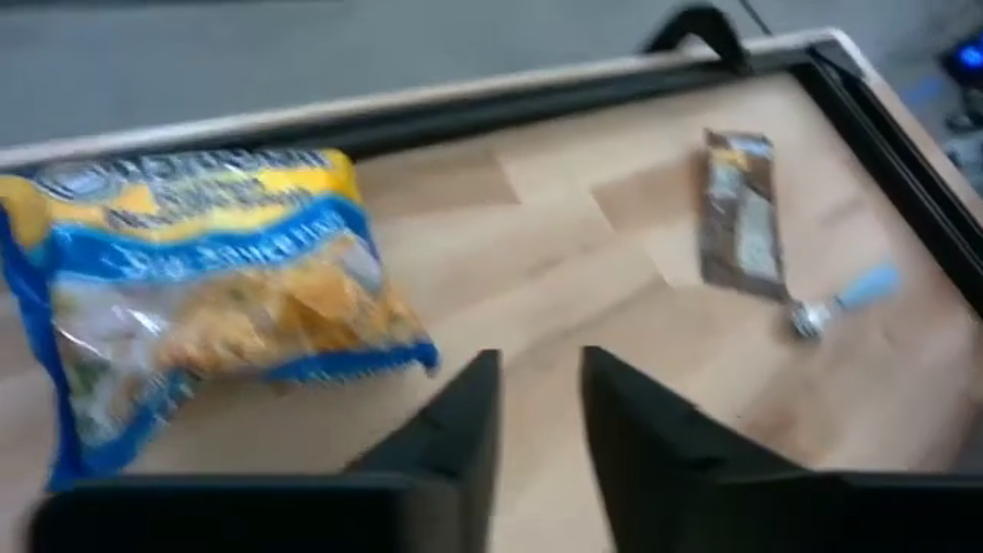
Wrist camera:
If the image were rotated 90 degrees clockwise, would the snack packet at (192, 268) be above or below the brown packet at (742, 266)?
above
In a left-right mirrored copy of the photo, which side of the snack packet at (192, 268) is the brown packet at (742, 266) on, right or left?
left
